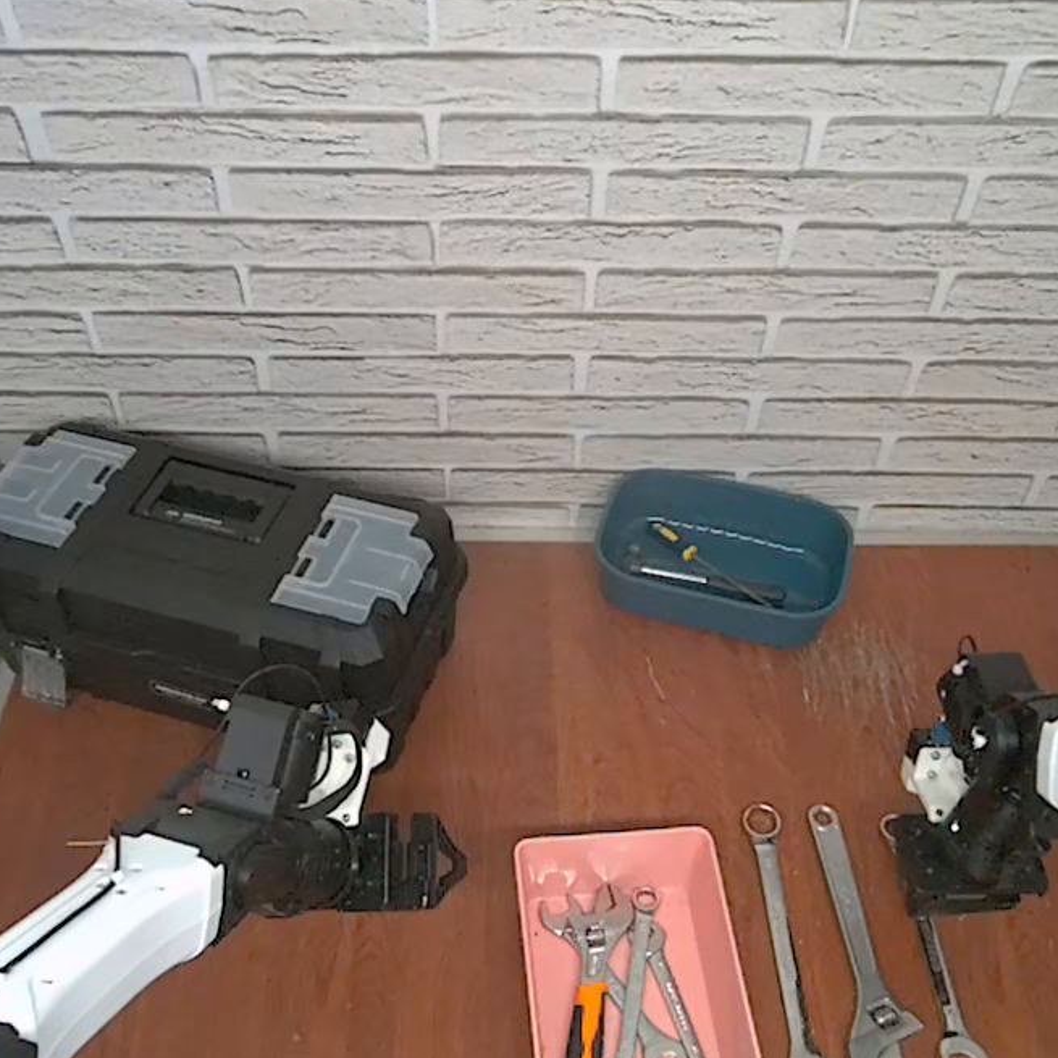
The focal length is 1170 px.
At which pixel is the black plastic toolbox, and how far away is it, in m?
(267, 588), 0.942 m
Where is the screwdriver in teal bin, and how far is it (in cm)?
(693, 553), 120.3 cm
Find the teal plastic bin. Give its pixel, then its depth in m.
(729, 556), 1.210 m
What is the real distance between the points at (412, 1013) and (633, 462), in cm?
59.3
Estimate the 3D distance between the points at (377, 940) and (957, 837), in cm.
45.2
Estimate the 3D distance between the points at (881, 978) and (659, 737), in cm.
28.0
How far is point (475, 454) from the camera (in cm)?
119.0
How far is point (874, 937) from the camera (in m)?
0.942
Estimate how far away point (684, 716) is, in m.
1.088
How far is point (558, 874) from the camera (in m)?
0.974
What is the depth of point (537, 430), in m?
1.157
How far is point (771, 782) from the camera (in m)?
1.048
